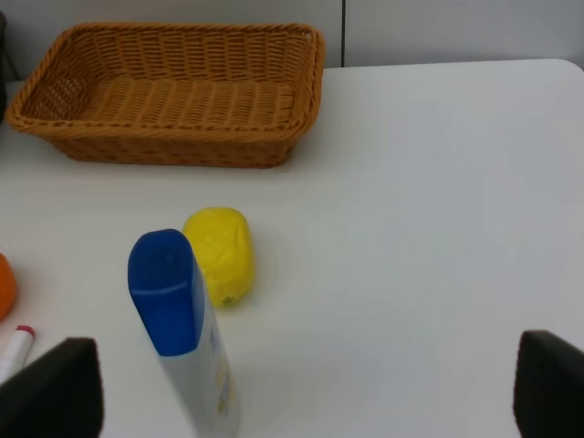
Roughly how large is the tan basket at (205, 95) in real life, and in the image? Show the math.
Real size ≈ 29.8 cm
Edges: (18, 93), (320, 96)
Apparent size = √((320 - 18)² + (96 - 93)²) = 302 px
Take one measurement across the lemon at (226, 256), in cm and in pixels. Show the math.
Real size ≈ 7.8 cm
Edges: (207, 208), (243, 296)
Apparent size = √((243 - 207)² + (296 - 208)²) = 95 px
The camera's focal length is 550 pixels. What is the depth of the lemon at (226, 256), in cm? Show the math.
Distance = focal length × real size / apparent size = 550 × 7.8 / 95 = 45.2 cm
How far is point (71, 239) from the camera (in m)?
0.504
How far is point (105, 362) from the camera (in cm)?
41.7
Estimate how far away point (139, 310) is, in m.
0.250
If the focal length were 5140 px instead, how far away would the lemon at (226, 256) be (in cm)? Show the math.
Distance = focal length × real size / apparent size = 5140 × 7.8 / 95 = 422.0 cm
